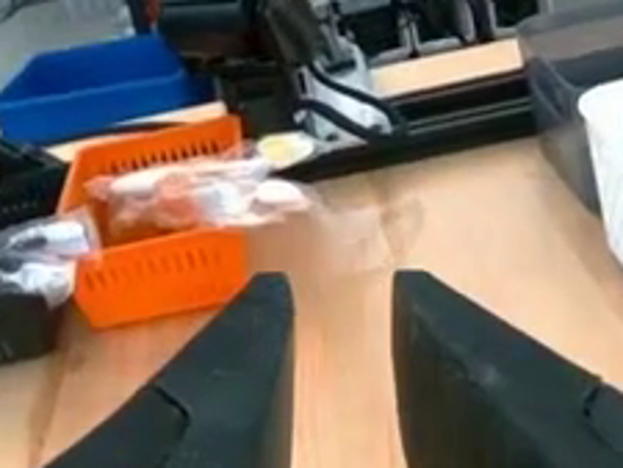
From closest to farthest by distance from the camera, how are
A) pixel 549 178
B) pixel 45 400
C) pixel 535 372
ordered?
pixel 535 372 → pixel 45 400 → pixel 549 178

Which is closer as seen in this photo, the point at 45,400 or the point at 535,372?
the point at 535,372

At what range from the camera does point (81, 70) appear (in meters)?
2.31

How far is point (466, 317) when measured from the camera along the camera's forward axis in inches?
3.63

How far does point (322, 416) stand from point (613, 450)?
1.167 ft

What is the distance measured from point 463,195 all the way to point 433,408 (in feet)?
1.57

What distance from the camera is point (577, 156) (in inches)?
19.74

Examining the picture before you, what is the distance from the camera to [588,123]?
1.429 feet

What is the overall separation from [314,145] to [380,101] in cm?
6.3

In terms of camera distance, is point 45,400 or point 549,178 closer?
point 45,400

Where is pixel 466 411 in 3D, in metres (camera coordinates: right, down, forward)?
(0.013, 0.015, 0.081)

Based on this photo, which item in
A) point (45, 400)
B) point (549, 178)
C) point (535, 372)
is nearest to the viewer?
point (535, 372)

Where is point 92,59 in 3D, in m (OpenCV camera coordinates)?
(-0.581, -0.462, 2.298)

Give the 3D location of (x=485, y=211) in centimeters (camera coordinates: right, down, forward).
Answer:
(10.2, -1.4, 53.9)

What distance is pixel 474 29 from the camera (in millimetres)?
2212

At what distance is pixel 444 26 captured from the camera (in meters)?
2.20

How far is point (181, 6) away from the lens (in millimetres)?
545

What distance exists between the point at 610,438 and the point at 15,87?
2.42 m

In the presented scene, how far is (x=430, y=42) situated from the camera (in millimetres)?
2206

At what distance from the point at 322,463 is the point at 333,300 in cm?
11.9

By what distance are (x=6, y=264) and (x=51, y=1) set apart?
3578 mm

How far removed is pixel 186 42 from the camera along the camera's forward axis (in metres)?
0.56
